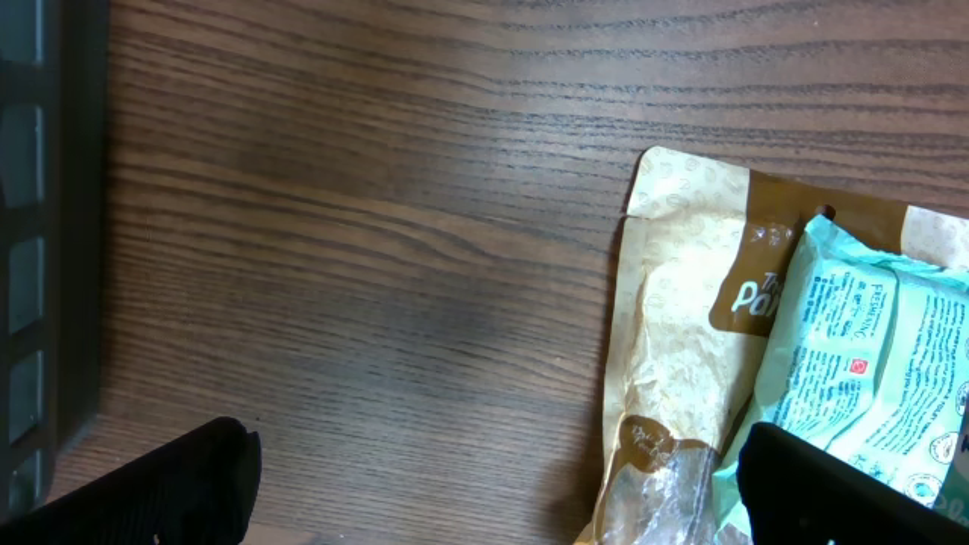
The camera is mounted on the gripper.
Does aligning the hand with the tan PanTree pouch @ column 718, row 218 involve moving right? Yes.
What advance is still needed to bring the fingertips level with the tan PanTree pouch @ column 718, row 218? About 107 mm.
